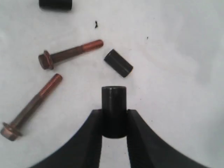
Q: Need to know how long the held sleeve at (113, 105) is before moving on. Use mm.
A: Approximately 32 millimetres.
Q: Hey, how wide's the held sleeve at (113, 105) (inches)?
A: Approximately 0.6 inches.
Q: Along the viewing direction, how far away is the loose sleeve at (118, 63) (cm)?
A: Approximately 21.3 centimetres.
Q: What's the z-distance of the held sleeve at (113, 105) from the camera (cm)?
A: Approximately 10.6 centimetres.
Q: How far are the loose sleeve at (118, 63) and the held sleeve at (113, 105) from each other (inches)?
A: Approximately 4.5 inches.
